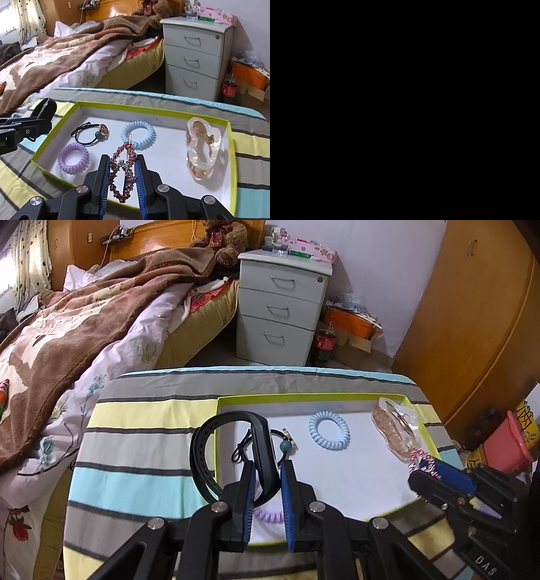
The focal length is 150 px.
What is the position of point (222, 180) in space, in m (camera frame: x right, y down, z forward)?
(0.124, 0.093, 0.170)

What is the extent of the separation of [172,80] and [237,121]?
2.770ft

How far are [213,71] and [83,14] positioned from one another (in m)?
1.952

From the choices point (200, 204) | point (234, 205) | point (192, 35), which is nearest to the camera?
point (200, 204)

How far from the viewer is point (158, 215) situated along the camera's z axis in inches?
2.34

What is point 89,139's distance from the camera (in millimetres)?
250

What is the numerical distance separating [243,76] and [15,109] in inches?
51.37

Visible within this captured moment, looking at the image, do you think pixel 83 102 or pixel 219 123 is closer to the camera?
pixel 219 123

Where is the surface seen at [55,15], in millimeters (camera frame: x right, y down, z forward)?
(-1053, -1353, 1618)

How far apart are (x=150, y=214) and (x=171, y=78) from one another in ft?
3.477

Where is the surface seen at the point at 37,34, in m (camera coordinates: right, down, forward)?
(-1.654, -1.361, 2.029)

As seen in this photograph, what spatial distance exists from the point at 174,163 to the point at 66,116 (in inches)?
8.01

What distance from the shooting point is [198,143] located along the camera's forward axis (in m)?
0.184

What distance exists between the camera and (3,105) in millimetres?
497

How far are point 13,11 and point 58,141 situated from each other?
2867mm

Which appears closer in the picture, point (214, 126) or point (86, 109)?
point (214, 126)

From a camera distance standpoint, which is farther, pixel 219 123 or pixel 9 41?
pixel 9 41

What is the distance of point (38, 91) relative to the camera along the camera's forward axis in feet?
1.811

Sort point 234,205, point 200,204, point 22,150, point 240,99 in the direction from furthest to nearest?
1. point 240,99
2. point 22,150
3. point 234,205
4. point 200,204

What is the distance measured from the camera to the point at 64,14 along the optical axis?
5.418 feet

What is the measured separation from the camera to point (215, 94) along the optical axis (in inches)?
34.64

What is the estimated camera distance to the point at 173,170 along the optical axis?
0.193 m

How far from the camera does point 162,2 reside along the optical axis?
2.918 ft
